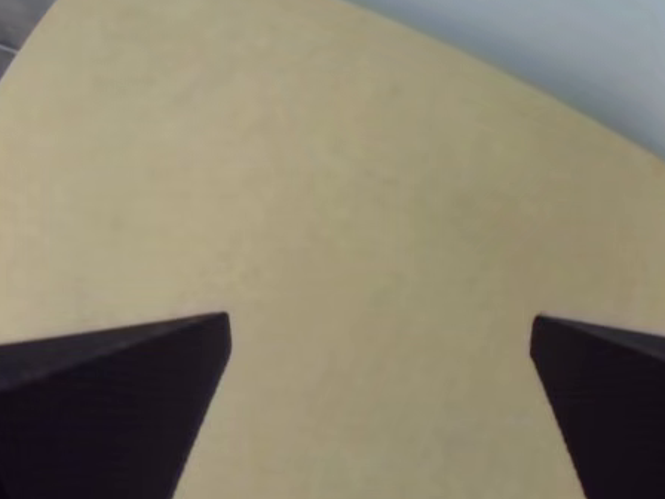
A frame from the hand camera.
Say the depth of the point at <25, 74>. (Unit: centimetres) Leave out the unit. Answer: 34.6
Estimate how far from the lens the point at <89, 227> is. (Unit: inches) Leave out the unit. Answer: 13.1
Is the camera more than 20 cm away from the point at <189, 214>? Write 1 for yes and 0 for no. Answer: 1
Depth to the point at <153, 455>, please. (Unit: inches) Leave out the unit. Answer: 3.1
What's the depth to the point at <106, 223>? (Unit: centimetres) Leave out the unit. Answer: 33.5
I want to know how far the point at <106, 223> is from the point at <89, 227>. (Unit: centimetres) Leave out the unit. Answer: 1.3
